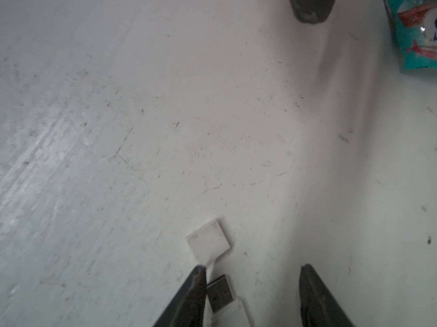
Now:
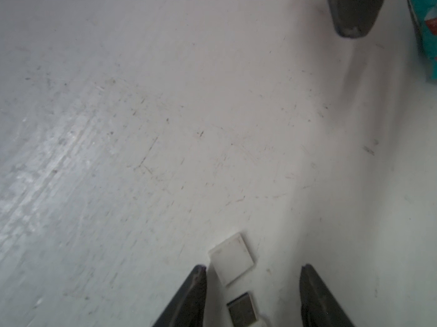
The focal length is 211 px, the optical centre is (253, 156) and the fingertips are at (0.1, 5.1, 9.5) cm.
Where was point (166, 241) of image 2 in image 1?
[143, 228]
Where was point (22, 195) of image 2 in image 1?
out of view
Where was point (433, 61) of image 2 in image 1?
[405, 53]
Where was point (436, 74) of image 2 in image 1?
[408, 64]
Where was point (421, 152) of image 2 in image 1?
[394, 140]
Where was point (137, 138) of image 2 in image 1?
[112, 129]
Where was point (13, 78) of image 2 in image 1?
out of view
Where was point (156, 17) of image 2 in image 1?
[129, 9]
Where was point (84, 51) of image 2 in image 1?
[53, 42]
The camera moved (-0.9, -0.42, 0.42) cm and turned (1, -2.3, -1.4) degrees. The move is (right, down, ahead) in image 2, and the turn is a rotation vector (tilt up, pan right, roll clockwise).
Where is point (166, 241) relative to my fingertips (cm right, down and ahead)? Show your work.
Match in image 1: (143, 228)
Lens distortion: small
With the camera's turn undone = (143, 228) rotated by (-1, 2.3, 1.4) degrees = (151, 228)
Disparity in x = 151 - 166 = -15 px
Pixels from centre = 151 - 253 = -102 px
Depth = (focal length * move right - pixels from centre * move ahead) / disparity = (211 * (-0.9) - (-102) * 0.42) / (-15) = (-189.9 - (-42.84)) / (-15) = -147.06 / (-15) = 9.8 cm
Right of the camera: about -4.0 cm
Down from the camera: about 3.7 cm
Offset = (right, down, depth) - fingertips = (-4.0, 3.7, 9.8) - (0.1, 5.1, 9.5) = (-4.1, -1.4, 0.3) cm
Between the fingers? maybe
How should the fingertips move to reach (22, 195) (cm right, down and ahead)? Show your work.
Match in image 1: out of view, so can't triangulate
Depth: about 8.7 cm
Right of the camera = (x - centre x) * depth / focal length = (22 - 253) * 8.7 / 211 = -9.5 cm
Down from the camera = (y - centre y) * depth / focal length = (195 - 156) * 8.7 / 211 = 1.6 cm
Offset = (right, down, depth) - fingertips = (-9.5, 1.6, 8.7) - (0.1, 5.1, 9.5) = (-9.6, -3.5, -0.8) cm
Between the fingers? no
